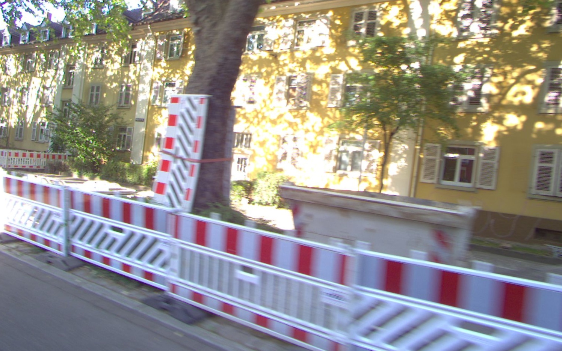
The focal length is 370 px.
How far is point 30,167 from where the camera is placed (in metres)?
21.8

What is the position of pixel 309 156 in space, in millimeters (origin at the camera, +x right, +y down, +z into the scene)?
(1375, -873, 18134)

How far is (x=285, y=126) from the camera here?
18.9m

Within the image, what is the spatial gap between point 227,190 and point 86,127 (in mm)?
18740

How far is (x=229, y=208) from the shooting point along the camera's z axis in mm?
6106

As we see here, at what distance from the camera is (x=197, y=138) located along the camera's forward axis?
6.21 m

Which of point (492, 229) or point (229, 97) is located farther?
point (492, 229)

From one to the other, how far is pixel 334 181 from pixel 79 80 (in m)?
22.2

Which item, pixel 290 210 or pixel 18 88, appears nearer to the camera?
pixel 290 210

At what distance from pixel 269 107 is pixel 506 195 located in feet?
36.7

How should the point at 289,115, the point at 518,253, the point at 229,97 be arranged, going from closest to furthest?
the point at 229,97 < the point at 518,253 < the point at 289,115

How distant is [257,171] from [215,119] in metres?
13.1

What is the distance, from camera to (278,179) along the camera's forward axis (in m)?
16.1

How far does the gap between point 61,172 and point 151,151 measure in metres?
5.54

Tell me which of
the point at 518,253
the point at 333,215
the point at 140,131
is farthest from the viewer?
the point at 140,131

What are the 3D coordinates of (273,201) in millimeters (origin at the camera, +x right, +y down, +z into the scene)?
(-340, 1096, 16154)

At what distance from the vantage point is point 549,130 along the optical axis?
13.8m

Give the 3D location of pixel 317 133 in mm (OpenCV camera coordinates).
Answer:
(1728, -1940, 18020)

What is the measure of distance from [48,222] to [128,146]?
20530mm

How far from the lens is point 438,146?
15337mm

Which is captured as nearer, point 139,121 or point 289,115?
point 289,115

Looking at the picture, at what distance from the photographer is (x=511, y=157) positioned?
14.3 m

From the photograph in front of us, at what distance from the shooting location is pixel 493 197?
1444 cm
